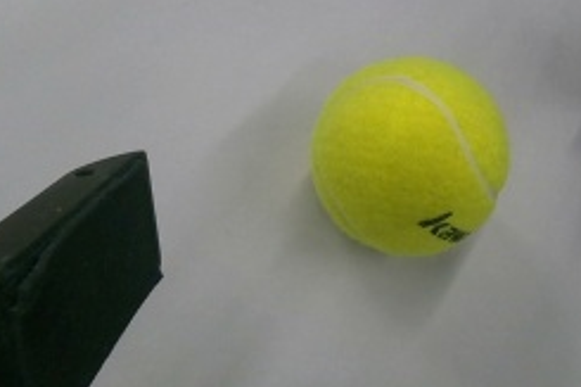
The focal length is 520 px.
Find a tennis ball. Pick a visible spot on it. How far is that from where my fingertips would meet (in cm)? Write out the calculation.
Where the fingertips would meet: at (401, 170), depth: about 11.2 cm
Tennis ball: at (409, 143), depth: about 14.6 cm
Forward = object depth - fingertip depth = 14.6 - 11.2 = 3.4 cm
Right of the fingertips: about 0.5 cm
Down from the fingertips: about -0.7 cm
Straight-line distance = sqrt(forward^2 + right^2 + down^2) = sqrt(3.4^2 + 0.5^2 + (-0.7)^2) = 3.5 cm
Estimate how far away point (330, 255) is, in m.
0.19
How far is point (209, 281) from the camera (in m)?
0.17
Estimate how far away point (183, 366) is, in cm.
15.9
